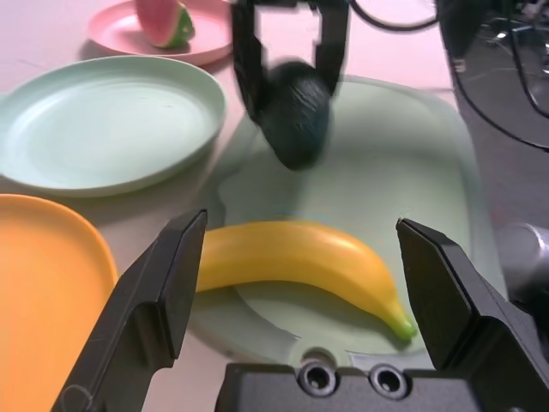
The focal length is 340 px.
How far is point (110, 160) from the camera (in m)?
0.269
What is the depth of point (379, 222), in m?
0.237
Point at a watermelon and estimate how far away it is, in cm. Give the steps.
Position in the image: (165, 22)
Opposite edges: (140, 24), (193, 24)
Size in the image = 193 - 140 = 53 px
Real size ≈ 5.8 cm
Depth = focal length · real size / size in the image = 340 · 5.8 / 53 = 37.2 cm
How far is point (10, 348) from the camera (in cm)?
16.7
